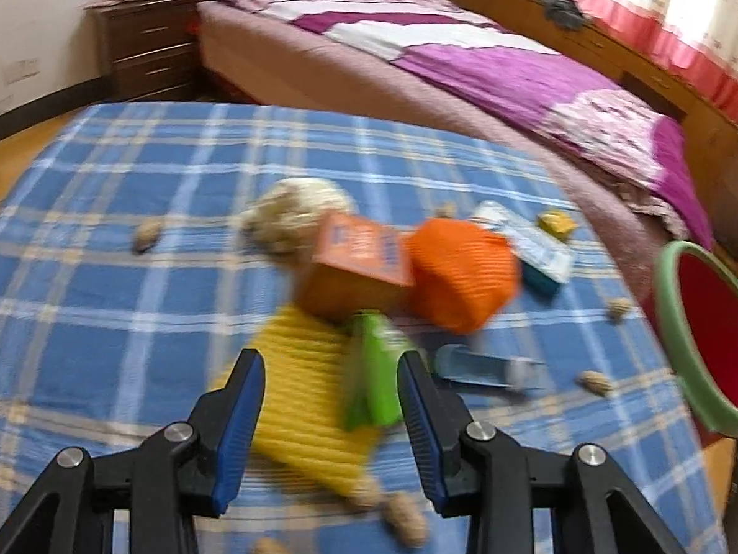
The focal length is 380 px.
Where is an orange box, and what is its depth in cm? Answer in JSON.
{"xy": [359, 267], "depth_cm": 18.5}
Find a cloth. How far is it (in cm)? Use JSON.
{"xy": [62, 337], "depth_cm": 17.4}
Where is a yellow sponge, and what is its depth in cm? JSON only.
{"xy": [300, 424], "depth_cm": 15.1}
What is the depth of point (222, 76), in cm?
136.6
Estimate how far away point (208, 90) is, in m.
1.561
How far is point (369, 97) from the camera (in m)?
0.905
